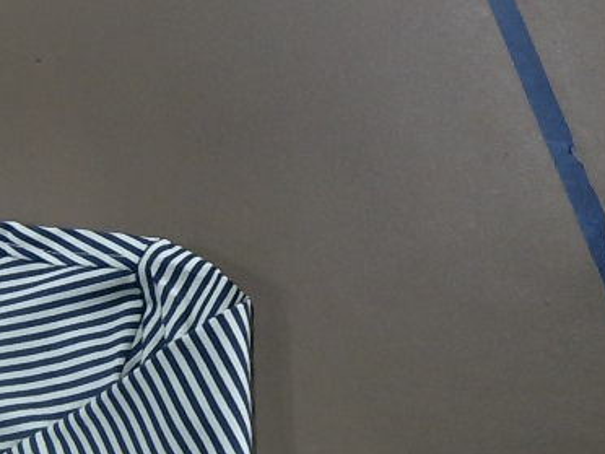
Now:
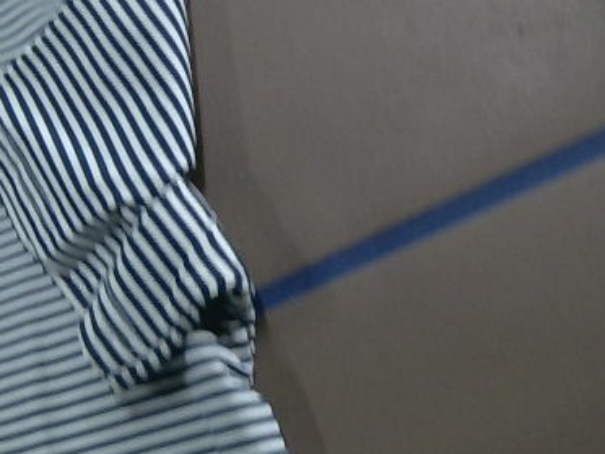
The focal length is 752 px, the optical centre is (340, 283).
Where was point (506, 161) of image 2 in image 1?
out of view
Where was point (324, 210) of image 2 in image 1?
out of view
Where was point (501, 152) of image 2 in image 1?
out of view
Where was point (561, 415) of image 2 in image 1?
out of view
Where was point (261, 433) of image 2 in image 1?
out of view
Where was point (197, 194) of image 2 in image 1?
out of view
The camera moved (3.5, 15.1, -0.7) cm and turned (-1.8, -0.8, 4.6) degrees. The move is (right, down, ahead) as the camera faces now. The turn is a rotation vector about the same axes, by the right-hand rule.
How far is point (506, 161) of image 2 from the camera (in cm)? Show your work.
Match in image 1: out of view, so can't triangulate
Depth by eye ≈ 26.4 cm
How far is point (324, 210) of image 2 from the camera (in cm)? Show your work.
Match in image 1: out of view, so can't triangulate
Depth by eye ≈ 28.2 cm
